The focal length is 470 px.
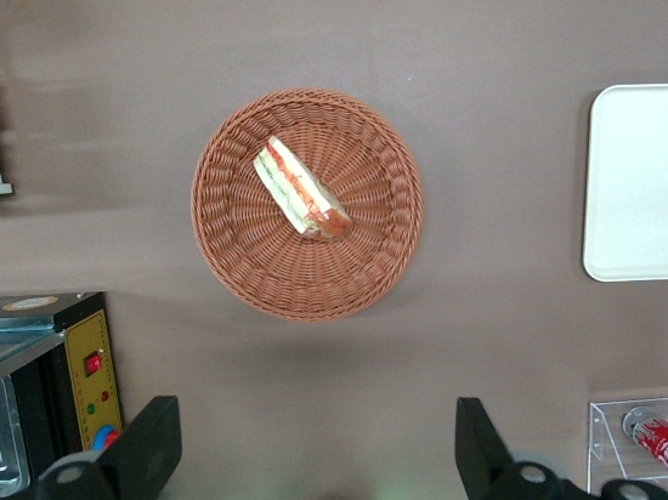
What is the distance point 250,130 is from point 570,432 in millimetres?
636

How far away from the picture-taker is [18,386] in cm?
55.0

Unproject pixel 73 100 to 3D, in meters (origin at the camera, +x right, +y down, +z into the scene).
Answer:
(-0.344, -0.199, 0.639)

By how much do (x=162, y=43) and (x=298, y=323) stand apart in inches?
16.38

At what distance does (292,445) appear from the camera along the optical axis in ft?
2.33

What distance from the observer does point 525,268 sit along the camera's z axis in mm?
652

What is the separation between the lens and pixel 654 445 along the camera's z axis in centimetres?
63.0

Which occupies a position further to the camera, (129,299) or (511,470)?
(129,299)

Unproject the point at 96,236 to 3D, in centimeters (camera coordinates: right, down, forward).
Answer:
(-32.9, -1.9, 66.9)

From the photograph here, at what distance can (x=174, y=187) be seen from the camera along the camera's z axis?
65.3 centimetres

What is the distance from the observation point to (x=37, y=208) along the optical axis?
2.182 feet

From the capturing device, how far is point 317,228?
531 mm

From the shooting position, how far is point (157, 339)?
0.69 meters

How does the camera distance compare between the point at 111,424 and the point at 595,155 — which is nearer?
the point at 595,155

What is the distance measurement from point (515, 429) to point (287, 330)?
14.73 inches

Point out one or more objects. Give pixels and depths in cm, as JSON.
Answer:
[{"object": "sandwich", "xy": [303, 189], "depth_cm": 54.0}, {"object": "basket", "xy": [226, 236], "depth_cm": 63.8}]

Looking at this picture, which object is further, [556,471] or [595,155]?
[556,471]

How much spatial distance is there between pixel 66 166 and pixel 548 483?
709 millimetres
